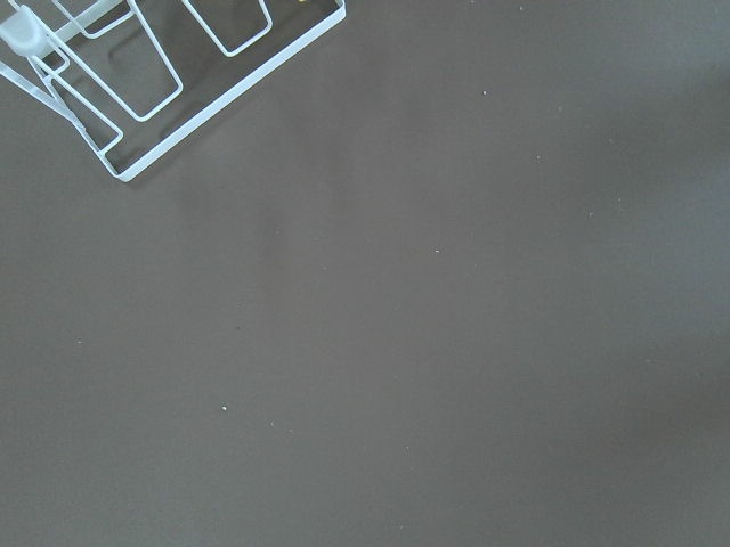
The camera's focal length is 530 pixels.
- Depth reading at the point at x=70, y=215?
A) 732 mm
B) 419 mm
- B
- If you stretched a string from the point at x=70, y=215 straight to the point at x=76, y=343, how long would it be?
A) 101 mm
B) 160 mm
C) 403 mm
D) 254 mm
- A
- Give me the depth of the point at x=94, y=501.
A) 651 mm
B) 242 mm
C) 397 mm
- C
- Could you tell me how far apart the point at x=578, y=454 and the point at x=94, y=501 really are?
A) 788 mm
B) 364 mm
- B
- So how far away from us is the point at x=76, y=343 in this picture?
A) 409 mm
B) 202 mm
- A
